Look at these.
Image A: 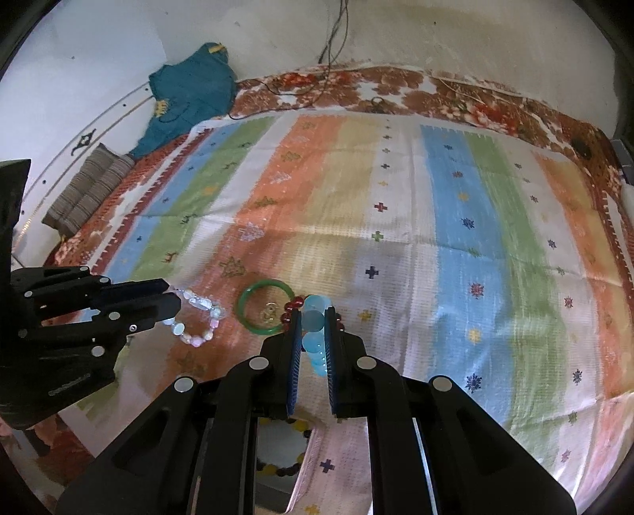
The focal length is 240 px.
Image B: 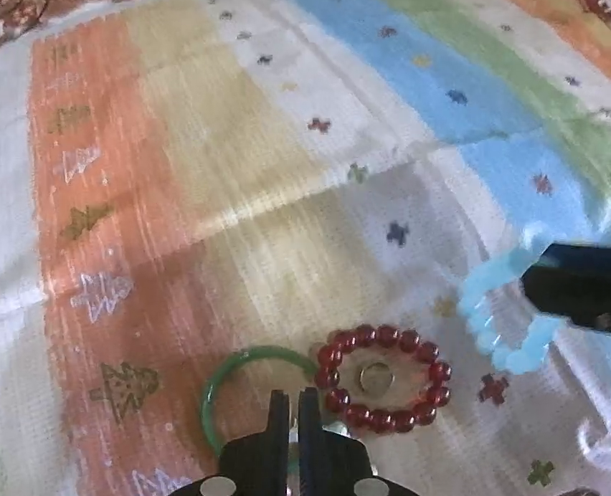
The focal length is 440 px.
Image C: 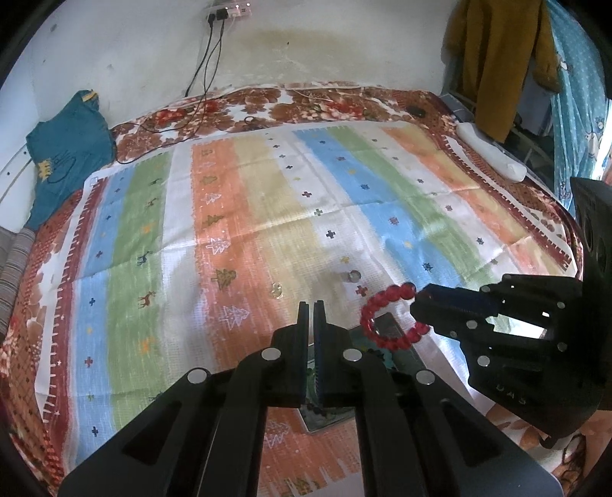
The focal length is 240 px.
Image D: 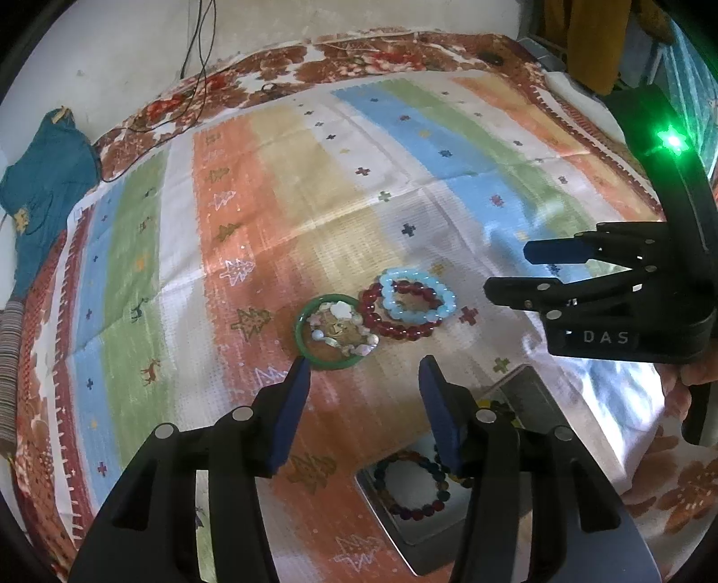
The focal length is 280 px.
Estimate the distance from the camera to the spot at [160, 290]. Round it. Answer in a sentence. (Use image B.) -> The distance between the lens and the spot at [160, 290] is 26 cm.
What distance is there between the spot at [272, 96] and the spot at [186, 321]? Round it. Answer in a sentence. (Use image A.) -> The distance from the spot at [272, 96] to the spot at [186, 321] is 77 cm.
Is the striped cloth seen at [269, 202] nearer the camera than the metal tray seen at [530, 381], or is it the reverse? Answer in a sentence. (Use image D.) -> Comparing the striped cloth seen at [269, 202] and the metal tray seen at [530, 381], the smaller distance from the camera belongs to the metal tray.
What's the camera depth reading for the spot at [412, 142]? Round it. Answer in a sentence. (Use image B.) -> The camera depth at the spot at [412, 142] is 33 cm.
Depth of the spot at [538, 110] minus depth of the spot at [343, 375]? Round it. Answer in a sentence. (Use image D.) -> Relative to the camera, the spot at [538, 110] is deeper than the spot at [343, 375] by 27 cm.
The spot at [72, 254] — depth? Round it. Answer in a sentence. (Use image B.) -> The spot at [72, 254] is at a depth of 27 cm.
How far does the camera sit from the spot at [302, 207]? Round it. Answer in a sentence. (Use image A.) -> From the lens, the spot at [302, 207] is about 38 cm away.
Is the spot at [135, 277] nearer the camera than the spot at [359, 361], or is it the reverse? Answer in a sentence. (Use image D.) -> Checking the spot at [135, 277] against the spot at [359, 361], the one with less depth is the spot at [359, 361].
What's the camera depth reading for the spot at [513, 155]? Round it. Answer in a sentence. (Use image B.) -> The image puts the spot at [513, 155] at a depth of 33 cm.
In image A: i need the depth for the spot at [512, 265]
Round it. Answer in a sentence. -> The z-distance from the camera to the spot at [512, 265] is 27 cm.
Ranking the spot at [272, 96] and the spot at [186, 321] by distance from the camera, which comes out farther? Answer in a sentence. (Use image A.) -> Between the spot at [272, 96] and the spot at [186, 321], the one lying at greater depth is the spot at [272, 96].
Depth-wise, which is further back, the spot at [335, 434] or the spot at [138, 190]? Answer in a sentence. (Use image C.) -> In terms of distance to the camera, between the spot at [335, 434] and the spot at [138, 190] the larger belongs to the spot at [138, 190].
